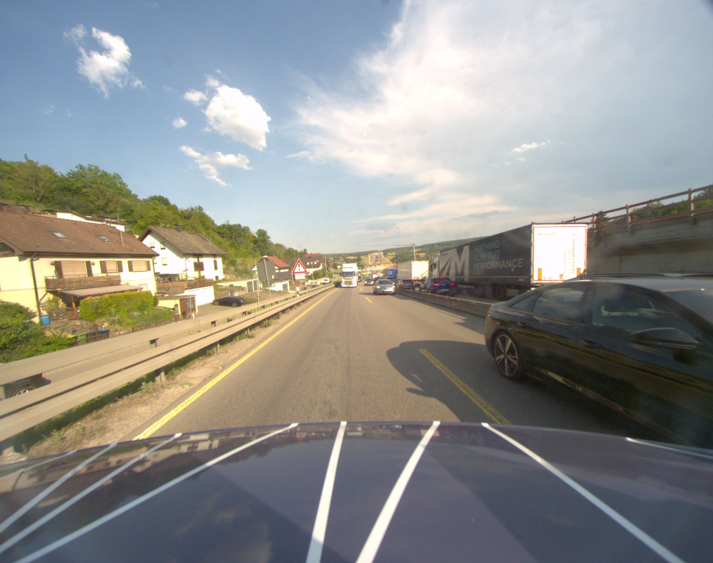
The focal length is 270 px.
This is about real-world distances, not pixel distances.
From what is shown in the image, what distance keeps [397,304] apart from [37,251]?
28.0 metres

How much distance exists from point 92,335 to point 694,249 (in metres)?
35.5

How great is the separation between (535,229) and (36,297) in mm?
34545

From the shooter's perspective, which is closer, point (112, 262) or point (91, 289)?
point (91, 289)

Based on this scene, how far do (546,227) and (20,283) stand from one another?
3603 centimetres

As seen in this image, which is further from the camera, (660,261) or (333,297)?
(333,297)

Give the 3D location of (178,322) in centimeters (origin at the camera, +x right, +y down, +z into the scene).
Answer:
(-1753, 405, 2602)

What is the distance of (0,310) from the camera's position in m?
15.9

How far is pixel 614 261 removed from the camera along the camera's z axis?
1845 cm

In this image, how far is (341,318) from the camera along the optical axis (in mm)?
11723

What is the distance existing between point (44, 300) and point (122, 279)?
23.2ft

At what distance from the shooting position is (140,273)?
98.9 ft

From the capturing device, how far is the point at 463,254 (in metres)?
21.7

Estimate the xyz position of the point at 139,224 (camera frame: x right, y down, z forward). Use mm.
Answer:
(-62668, -16533, 76423)

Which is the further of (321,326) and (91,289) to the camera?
(91,289)

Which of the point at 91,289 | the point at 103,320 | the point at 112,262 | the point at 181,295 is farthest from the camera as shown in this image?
the point at 181,295

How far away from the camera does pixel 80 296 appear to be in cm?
2078

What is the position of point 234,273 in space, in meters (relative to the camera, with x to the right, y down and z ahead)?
(-28.88, -1.80, 63.20)

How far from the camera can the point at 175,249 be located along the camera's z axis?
1826 inches

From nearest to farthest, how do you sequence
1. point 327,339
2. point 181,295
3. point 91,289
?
point 327,339, point 91,289, point 181,295

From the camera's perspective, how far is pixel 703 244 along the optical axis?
13485mm

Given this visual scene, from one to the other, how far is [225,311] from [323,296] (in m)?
16.9

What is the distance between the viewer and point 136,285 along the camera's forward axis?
96.6 ft
